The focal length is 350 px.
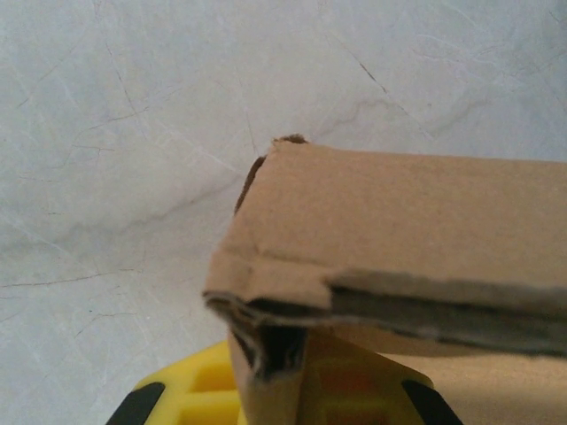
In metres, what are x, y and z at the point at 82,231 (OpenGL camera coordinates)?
(-0.069, -0.006, -0.121)

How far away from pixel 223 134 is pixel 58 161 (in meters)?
0.058

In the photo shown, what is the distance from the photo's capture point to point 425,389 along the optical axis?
6.1 centimetres

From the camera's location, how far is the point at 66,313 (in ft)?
0.393

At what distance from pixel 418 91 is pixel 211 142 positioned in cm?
9.9

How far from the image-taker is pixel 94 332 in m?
0.122

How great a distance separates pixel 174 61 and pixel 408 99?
10.4 cm

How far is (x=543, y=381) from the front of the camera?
0.175 m

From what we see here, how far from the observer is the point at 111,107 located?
124 mm

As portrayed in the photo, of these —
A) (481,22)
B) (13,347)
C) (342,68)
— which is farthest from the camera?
(481,22)

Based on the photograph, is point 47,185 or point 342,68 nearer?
point 47,185

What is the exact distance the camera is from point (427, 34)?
0.162 metres

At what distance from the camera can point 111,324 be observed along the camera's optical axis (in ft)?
0.406

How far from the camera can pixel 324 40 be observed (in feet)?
0.484

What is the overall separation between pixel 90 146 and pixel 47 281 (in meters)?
0.049

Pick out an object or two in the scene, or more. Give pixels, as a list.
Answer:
- paper box [399,221]

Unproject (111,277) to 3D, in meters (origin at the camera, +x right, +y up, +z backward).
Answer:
(-0.060, -0.023, -0.124)

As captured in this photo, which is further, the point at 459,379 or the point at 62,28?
the point at 459,379
